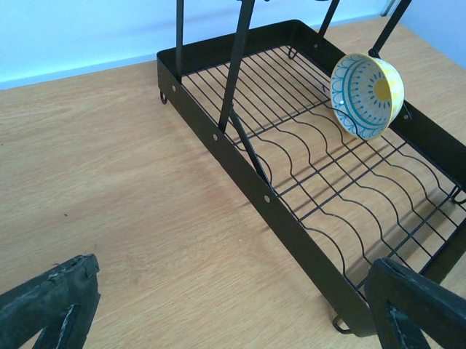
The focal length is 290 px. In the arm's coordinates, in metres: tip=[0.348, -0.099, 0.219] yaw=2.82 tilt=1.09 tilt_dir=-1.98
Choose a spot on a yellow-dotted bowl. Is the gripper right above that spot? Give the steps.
Yellow-dotted bowl: at (366, 85)
Going straight down, the gripper lands at: (196, 340)
Gap right in the picture ≈ 0.226 m
Gap up in the picture ≈ 0.334 m
Picture right, in the arm's axes = (cos(yaw), sin(yaw)) = (cos(2.82), sin(2.82)) = (-0.949, 0.316)
Picture up, in the arm's axes = (-sin(yaw), cos(yaw)) = (-0.316, -0.949)
Move = gap right · picture right + gap up · picture up = 0.226 · (-0.949, 0.316) + 0.334 · (-0.316, -0.949) = (-0.320, -0.246) m
New position = tip + move = (0.348, -0.099) + (-0.320, -0.246) = (0.028, -0.345) m
Distance to move = √((-0.320)² + (-0.246)²) = 0.404 m
Lined up (within 0.02 m)? 0.404 ≥ 0.02, so no
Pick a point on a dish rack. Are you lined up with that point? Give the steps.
Dish rack: at (332, 192)
Going straight down, the gripper lands at: (196, 340)
Gap right in the picture ≈ 0.169 m
Gap up in the picture ≈ 0.177 m
Picture right, in the arm's axes = (cos(yaw), sin(yaw)) = (cos(2.82), sin(2.82)) = (-0.949, 0.316)
Picture up, in the arm's axes = (-sin(yaw), cos(yaw)) = (-0.316, -0.949)
Move = gap right · picture right + gap up · picture up = 0.169 · (-0.949, 0.316) + 0.177 · (-0.316, -0.949) = (-0.216, -0.115) m
New position = tip + move = (0.348, -0.099) + (-0.216, -0.115) = (0.132, -0.214) m
Distance to move = √((-0.216)² + (-0.115)²) = 0.245 m
Lined up (within 0.02 m)? 0.245 ≥ 0.02, so no
